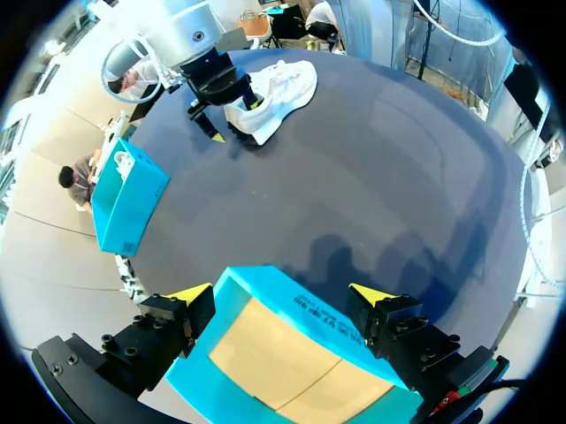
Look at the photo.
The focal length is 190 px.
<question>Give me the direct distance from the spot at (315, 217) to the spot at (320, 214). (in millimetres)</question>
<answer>Somewhere around 12 mm.</answer>
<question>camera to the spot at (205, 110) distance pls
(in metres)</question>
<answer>I'd say 0.526 m.</answer>
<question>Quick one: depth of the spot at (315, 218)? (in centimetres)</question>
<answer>Maybe 33.5 cm.</answer>
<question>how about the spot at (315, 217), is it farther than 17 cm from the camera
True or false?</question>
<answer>true</answer>
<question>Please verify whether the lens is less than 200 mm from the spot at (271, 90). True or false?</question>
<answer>false</answer>
